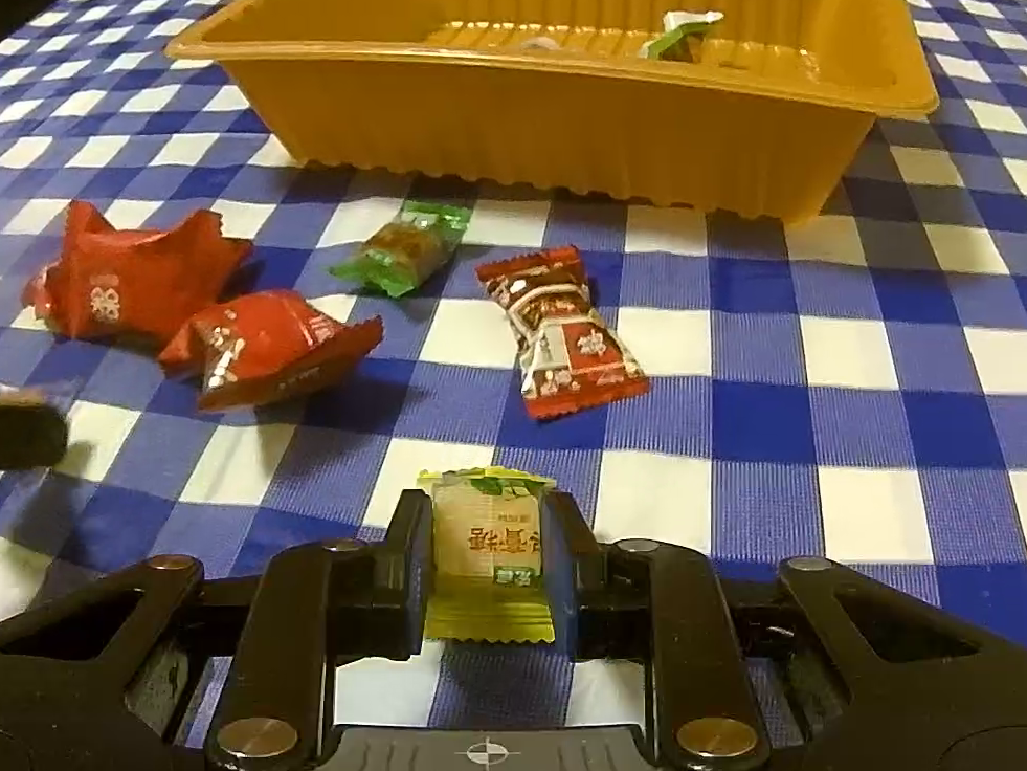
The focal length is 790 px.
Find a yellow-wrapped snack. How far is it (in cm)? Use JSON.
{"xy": [485, 594], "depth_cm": 12.2}
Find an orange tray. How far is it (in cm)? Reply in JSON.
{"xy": [392, 54], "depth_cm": 23.5}
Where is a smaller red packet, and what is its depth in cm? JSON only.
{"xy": [258, 348], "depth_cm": 18.9}
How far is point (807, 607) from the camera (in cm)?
7.7
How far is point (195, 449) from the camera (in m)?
0.205
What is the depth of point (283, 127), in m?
0.299
